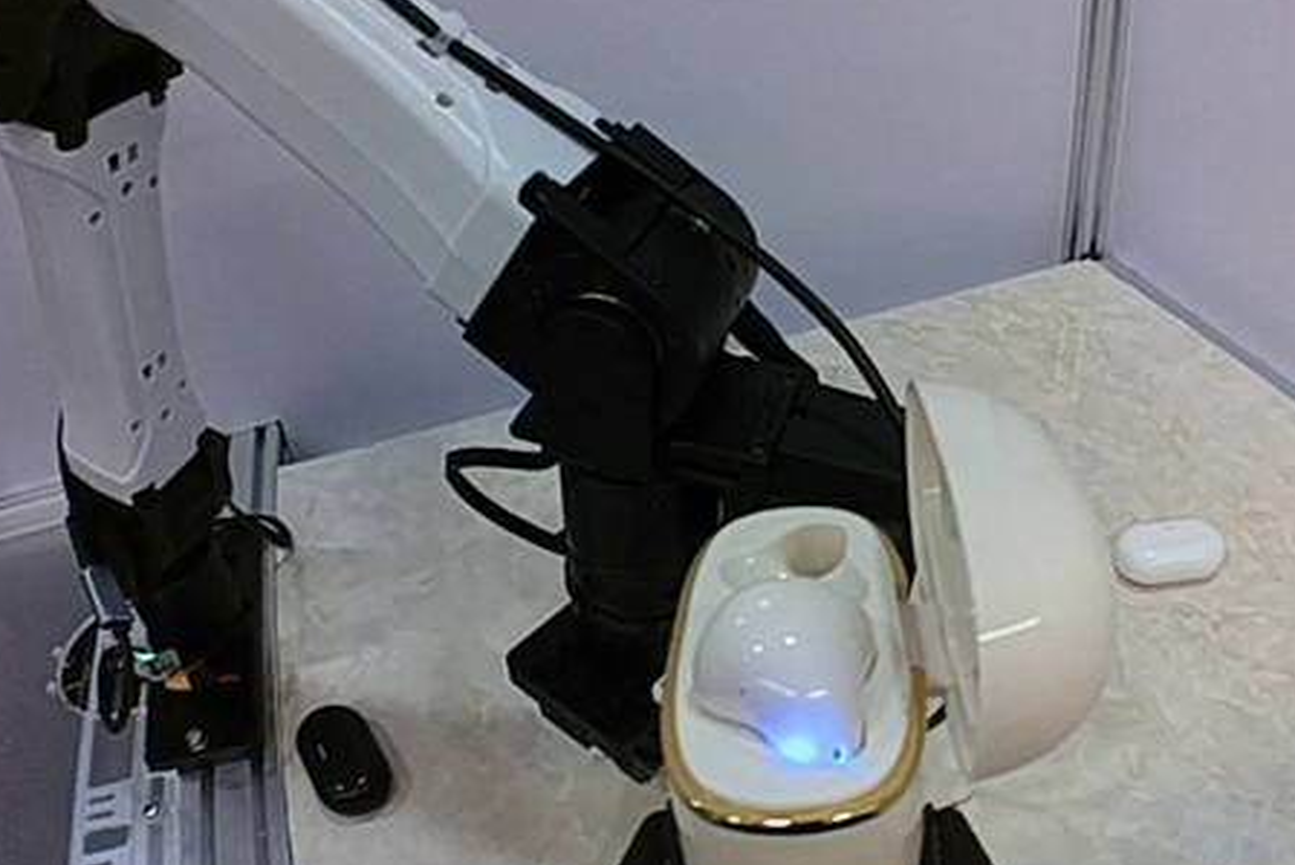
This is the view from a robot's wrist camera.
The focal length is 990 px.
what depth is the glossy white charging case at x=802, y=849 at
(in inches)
The camera is 2.7 inches from the glossy white charging case at x=802, y=849.
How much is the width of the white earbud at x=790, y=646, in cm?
That'd be about 1.4 centimetres.
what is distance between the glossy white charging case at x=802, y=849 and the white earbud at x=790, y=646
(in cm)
It comes to 1.6 centimetres.
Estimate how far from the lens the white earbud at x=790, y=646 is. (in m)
The depth is 0.075 metres.
